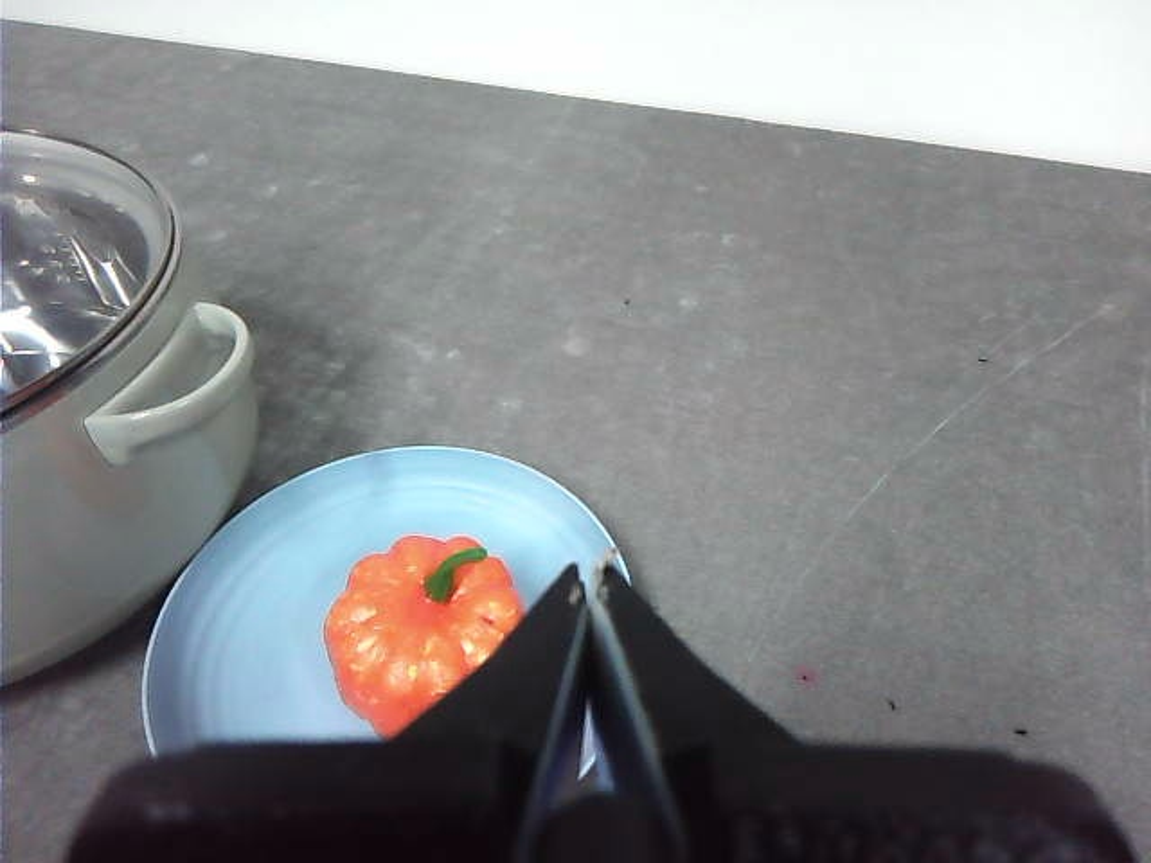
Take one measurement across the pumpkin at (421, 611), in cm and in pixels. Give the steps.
True size ≈ 7.2 cm
Opposite edges: (337, 682), (489, 555)
Size in the image = sqrt((489 - 337)^2 + (682 - 555)^2) = 198 px
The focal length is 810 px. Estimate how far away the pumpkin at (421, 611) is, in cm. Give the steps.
Distance = focal length * true size / size in the image = 810 * 7.2 / 198 = 29.5 cm
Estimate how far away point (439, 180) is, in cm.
63.1
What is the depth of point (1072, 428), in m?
0.463
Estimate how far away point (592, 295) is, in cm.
53.7
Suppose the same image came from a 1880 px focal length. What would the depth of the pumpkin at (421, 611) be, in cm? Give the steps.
Distance = focal length * true size / size in the image = 1880 * 7.2 / 198 = 68.4 cm
